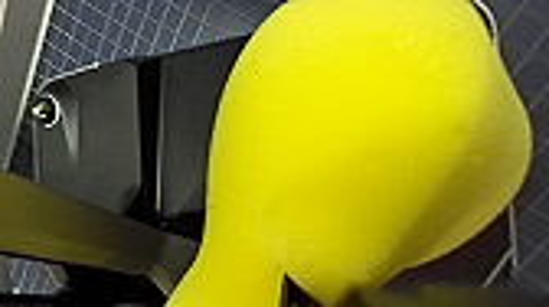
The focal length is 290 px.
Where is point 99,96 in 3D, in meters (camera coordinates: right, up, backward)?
(-0.251, 0.090, -0.428)

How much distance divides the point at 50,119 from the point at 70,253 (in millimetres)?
392

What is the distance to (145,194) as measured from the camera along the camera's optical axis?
40.5 cm

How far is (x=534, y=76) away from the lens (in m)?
0.465

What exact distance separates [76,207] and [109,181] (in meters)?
0.300

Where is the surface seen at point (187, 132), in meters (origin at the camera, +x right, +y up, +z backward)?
(-0.114, 0.035, -0.414)

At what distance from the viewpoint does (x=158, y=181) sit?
16.60 inches

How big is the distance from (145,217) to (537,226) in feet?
2.133

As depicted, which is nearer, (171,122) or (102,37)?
(171,122)

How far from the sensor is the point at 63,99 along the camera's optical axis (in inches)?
17.52

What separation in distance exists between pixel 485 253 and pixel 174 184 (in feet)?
1.213

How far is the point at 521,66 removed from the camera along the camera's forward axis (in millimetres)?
469

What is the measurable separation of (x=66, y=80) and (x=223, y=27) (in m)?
0.334

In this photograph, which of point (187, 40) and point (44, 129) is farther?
point (187, 40)

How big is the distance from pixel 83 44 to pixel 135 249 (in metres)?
0.820

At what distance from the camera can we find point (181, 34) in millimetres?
677

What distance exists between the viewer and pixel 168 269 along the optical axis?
0.210 meters

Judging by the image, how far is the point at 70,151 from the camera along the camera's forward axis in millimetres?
452

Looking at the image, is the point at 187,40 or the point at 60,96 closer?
the point at 60,96

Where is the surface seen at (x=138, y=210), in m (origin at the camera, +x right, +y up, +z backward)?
(-0.179, -0.077, -0.400)

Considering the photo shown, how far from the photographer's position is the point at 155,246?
20.3cm
